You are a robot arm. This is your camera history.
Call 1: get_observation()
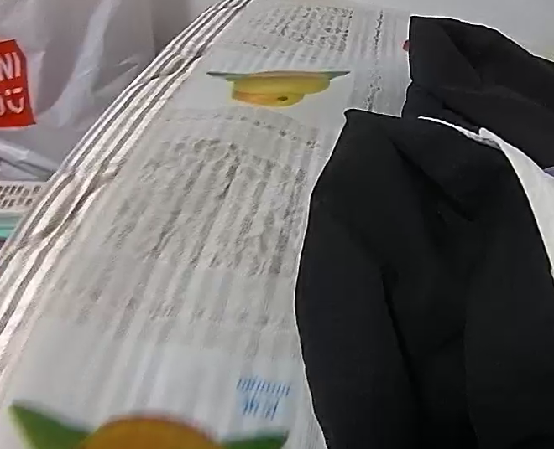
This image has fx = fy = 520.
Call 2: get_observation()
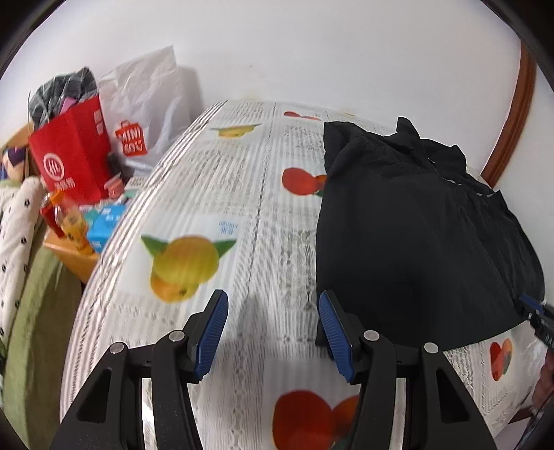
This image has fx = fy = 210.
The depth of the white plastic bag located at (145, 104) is 0.331 meters.
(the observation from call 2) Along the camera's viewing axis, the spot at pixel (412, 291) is 0.147 meters out.
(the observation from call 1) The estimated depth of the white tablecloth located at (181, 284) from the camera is 0.189 meters.
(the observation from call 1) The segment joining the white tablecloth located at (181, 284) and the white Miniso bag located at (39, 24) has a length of 0.341 meters.
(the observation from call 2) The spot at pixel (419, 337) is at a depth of 0.126 meters.
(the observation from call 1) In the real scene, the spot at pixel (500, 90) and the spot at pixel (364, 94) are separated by 0.082 meters, point to point.
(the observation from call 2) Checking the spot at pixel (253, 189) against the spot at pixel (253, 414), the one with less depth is the spot at pixel (253, 414).
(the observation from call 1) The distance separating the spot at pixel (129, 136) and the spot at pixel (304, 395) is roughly 0.173 meters.
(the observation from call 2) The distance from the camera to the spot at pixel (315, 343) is 0.134 meters.
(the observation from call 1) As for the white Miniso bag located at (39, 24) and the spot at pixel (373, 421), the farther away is the white Miniso bag located at (39, 24).
